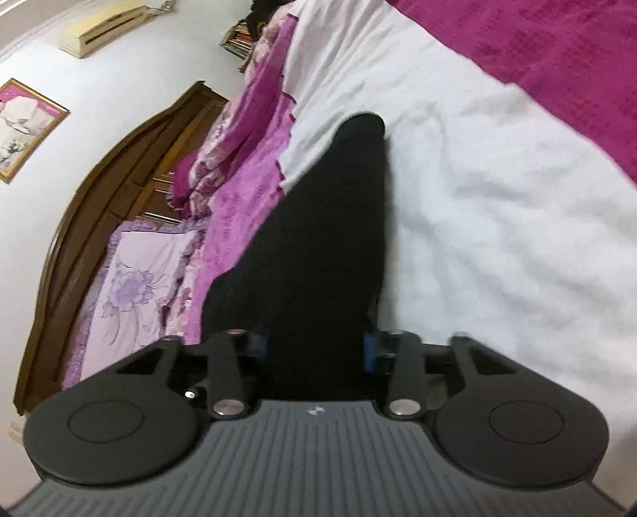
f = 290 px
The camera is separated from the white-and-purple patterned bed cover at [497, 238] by 12 cm.
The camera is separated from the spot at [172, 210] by 119 cm.
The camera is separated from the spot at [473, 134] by 15 cm.
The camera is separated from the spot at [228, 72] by 202 cm.
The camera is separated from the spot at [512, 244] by 11 cm.
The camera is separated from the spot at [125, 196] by 119 cm.
